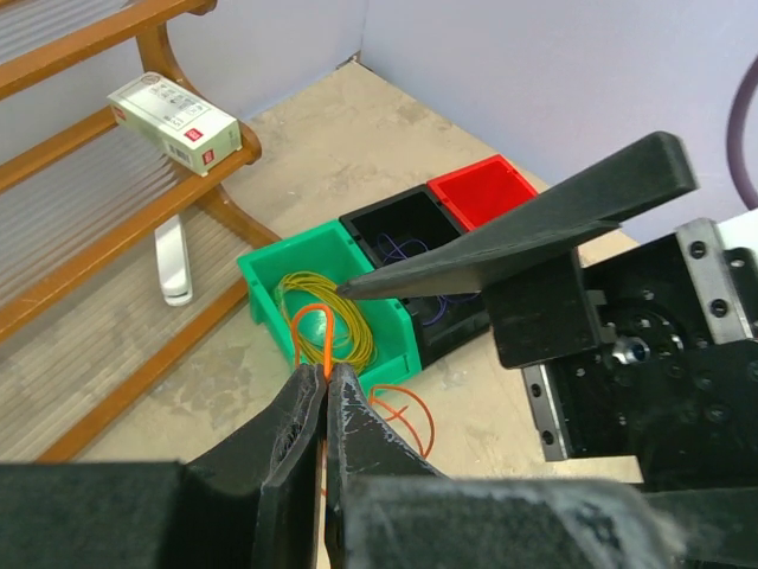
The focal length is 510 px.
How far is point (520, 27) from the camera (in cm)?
67.4
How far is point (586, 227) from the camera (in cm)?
17.0
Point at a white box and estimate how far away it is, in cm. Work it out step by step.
Position in the image: (188, 127)
Edge pixels: (123, 86), (228, 154)
Size in pixels = √((228 - 123)² + (154 - 86)²) = 125 px
Physical size ≈ 11.8 cm
Depth = focal length · physical size / size in pixels = 510 · 11.8 / 125 = 48.1 cm
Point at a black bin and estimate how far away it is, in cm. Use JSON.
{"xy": [404, 224], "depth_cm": 61.6}
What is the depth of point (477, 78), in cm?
76.1
